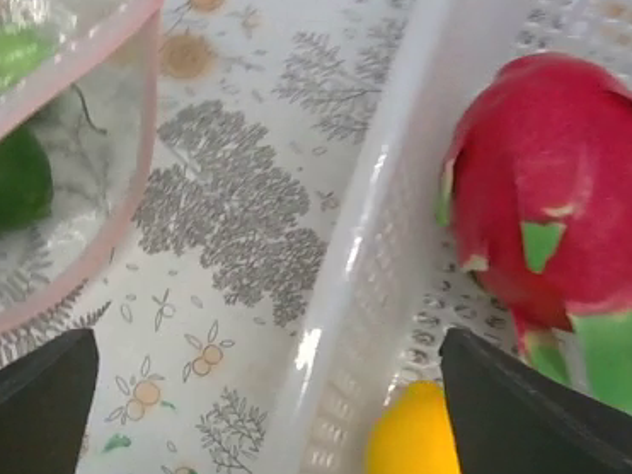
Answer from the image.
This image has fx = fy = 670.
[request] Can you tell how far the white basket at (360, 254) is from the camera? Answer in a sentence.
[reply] It's 24.0 cm away.
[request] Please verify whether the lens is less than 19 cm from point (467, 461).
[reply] yes
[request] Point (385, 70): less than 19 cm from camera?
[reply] no
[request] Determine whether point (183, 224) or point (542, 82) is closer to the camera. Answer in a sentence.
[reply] Point (542, 82) is in front.
